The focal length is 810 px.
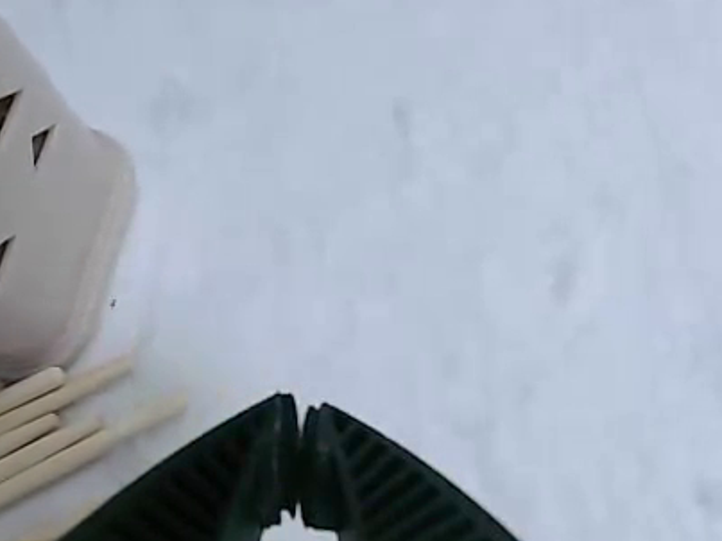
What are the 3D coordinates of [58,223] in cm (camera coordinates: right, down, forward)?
(-7.2, -1.1, 19.2)

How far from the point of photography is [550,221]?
21.7 cm

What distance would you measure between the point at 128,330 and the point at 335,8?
111mm

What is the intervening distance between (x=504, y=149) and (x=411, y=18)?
0.049 meters

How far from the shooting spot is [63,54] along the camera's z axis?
24.6 cm

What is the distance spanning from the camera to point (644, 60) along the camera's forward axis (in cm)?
22.9

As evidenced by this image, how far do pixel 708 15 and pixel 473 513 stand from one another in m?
0.182

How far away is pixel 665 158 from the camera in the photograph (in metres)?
0.220

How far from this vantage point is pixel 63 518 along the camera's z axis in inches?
7.97

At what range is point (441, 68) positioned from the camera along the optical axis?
234 mm

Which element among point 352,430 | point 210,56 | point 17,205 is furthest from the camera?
point 210,56

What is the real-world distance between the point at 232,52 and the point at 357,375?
0.104 metres

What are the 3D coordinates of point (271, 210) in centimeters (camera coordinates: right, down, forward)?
(-2.5, -1.7, 22.4)

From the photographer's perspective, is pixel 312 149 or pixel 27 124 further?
pixel 312 149

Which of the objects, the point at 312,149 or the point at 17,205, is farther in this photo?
the point at 312,149

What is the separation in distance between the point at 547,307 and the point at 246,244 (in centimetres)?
8.2

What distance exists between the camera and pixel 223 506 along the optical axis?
4.20 inches

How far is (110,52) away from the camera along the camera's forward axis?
0.245 meters

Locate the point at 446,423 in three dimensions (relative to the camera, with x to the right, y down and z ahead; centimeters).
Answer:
(2.2, 3.9, 20.2)

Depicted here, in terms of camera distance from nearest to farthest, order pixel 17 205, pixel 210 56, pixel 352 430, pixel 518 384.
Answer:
pixel 352 430 → pixel 17 205 → pixel 518 384 → pixel 210 56

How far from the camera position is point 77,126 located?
0.649ft

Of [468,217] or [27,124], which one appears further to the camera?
[468,217]

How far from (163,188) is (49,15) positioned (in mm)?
71
